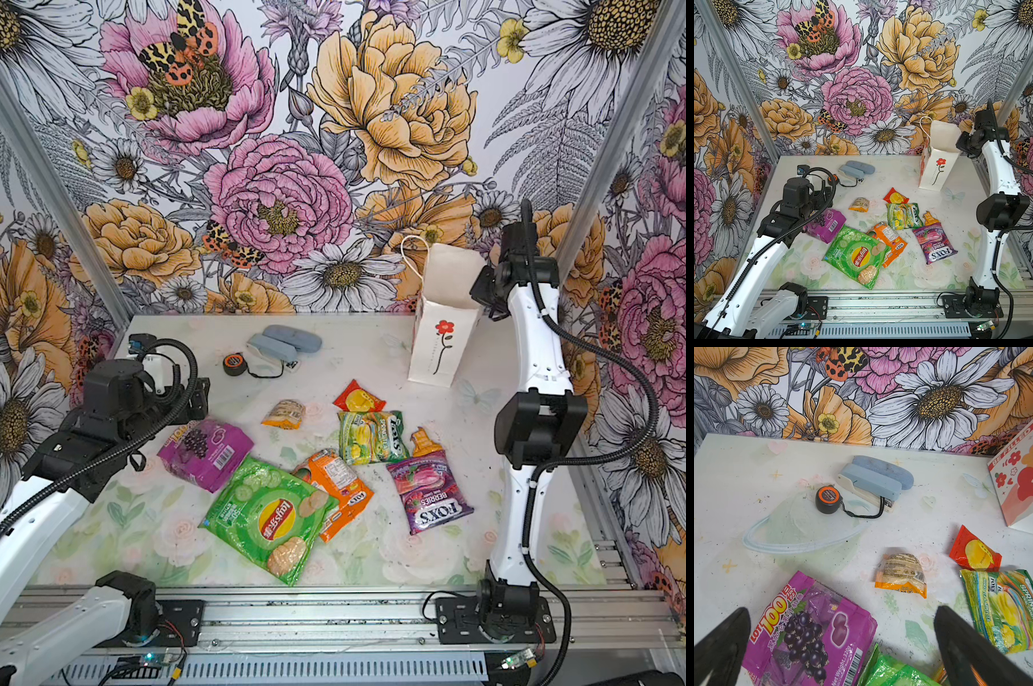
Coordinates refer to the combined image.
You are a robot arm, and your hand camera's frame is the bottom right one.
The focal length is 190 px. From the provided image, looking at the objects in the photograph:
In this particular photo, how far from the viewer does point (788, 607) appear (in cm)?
26.7

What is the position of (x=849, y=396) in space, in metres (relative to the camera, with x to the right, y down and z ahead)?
(-0.037, -0.278, 0.460)

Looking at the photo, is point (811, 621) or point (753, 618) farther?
point (753, 618)

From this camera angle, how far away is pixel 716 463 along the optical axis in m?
0.426

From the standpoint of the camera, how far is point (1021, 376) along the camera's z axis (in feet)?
1.560

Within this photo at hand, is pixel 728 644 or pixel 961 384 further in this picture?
pixel 961 384

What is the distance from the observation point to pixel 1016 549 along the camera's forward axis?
482 mm

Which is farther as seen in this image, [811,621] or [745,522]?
[745,522]

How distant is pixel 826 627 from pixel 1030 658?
14.37 inches

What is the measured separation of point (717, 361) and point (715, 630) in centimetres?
52.6

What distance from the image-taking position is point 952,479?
55.9 cm

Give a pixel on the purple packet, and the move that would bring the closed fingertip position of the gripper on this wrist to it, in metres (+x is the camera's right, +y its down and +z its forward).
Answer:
(814, 634), offset (-0.055, 0.098, 0.156)

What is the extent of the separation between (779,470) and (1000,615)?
0.527m

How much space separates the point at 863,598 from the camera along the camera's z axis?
13.92 inches

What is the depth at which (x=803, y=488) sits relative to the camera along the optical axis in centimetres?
44.2

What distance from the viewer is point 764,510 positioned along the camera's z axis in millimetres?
394

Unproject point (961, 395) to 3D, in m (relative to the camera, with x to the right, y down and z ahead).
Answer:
(0.241, -0.283, 0.493)

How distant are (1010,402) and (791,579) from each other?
659mm
